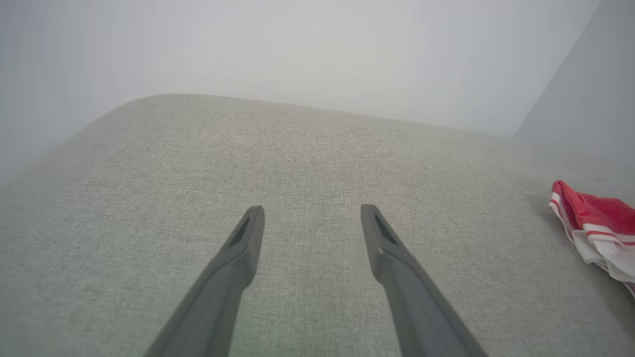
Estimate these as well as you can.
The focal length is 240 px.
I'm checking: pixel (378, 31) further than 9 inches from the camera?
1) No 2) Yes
2
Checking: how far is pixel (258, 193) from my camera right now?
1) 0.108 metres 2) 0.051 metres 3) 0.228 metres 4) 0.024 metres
3
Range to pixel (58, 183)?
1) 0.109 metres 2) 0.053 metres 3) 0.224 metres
3
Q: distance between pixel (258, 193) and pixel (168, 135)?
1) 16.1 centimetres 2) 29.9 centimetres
1
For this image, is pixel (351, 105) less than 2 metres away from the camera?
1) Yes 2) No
1
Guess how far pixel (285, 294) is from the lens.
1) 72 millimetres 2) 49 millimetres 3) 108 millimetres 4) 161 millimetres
4
